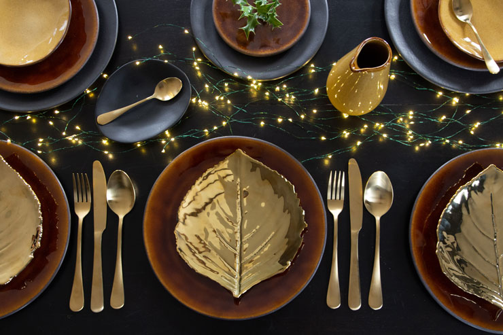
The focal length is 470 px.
### 10 in wide hole, the black ceramic plate at (139,90) pass or not
(A) No (B) Yes
(B)

### How much distance separates the camera from the gold knife at (98,234)?
(A) 9 in (B) 13 in (C) 19 in (D) 28 in
(D)

### Do you know how wide the gold leaf dish at (240,223) is?
(A) 13 in (B) 25 in (C) 7 in (D) 48 in
(C)

### The gold knife at (98,234) — real length?
(A) 3 in (B) 5 in (C) 17 in (D) 9 in
(D)

### Estimate how far from the lens the brown ceramic plate at (202,285) is.
(A) 17 in (B) 27 in
(B)

